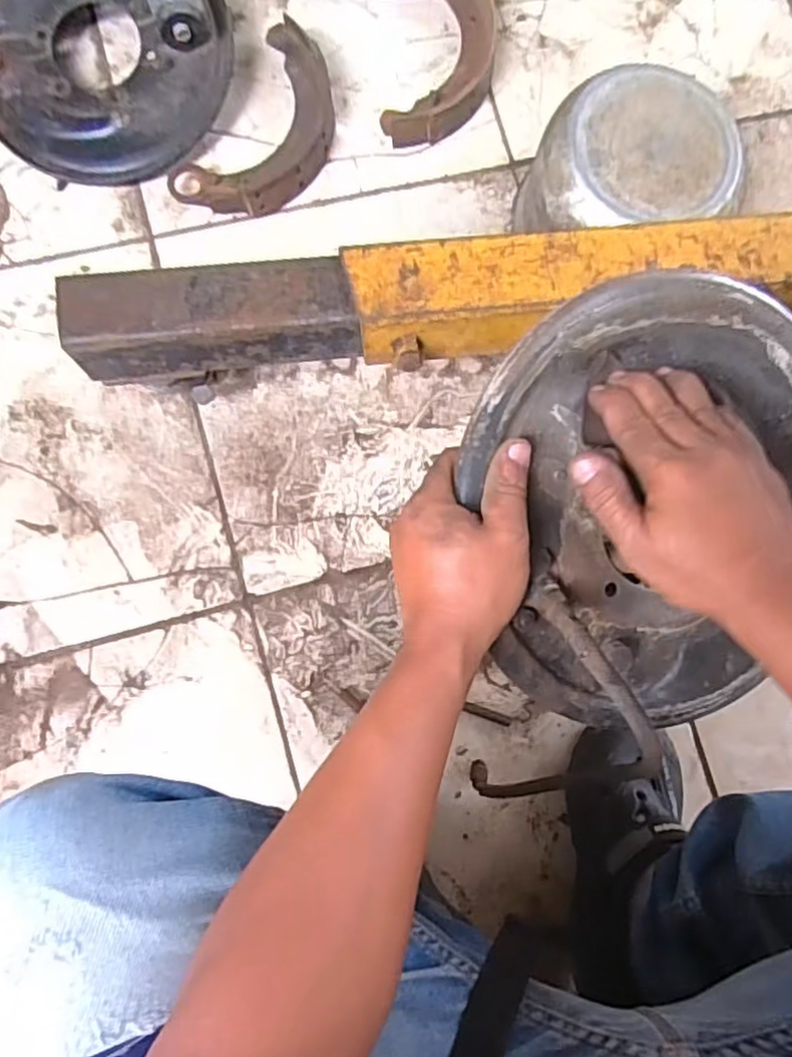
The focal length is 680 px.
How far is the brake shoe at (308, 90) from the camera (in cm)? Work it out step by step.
Edges: (298, 24), (179, 202)
True size across the view ≈ 22.7 cm
Size in pixels = √((298 - 179)² + (202 - 24)²) = 214 px
Depth = focal length × true size / size in pixels = 680 × 22.7 / 214 = 72.1 cm
